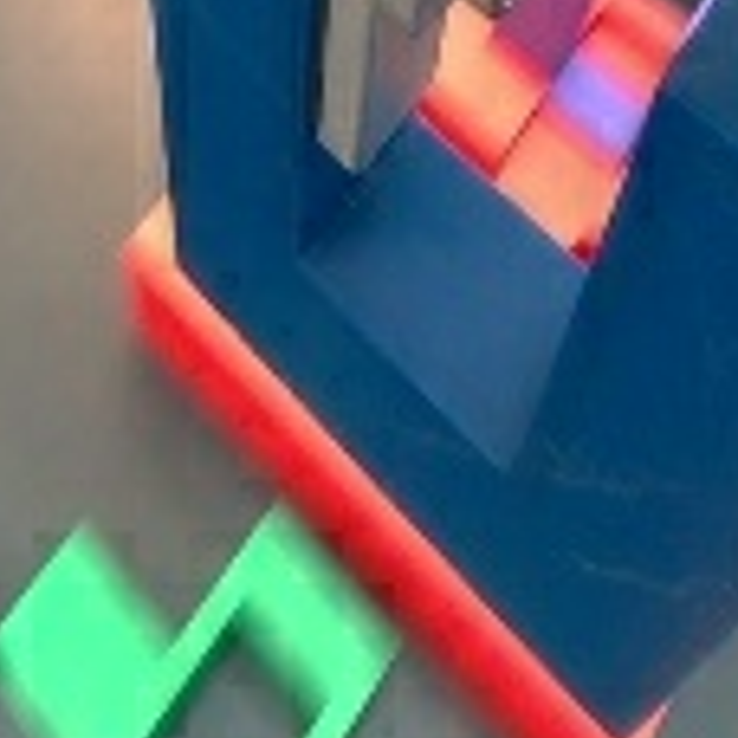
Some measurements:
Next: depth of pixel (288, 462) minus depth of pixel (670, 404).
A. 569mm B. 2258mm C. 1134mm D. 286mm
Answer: D
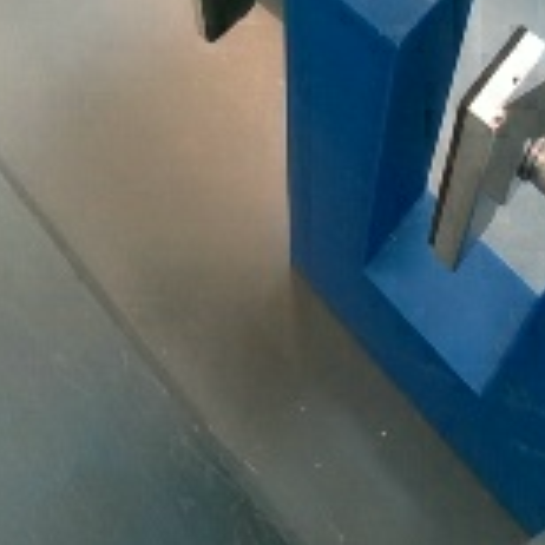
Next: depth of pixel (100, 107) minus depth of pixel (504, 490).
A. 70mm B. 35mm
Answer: A
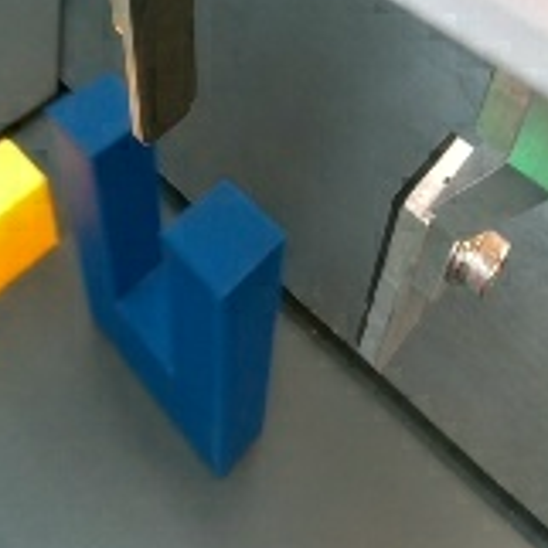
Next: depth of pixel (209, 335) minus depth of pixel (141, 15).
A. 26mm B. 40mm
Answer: B
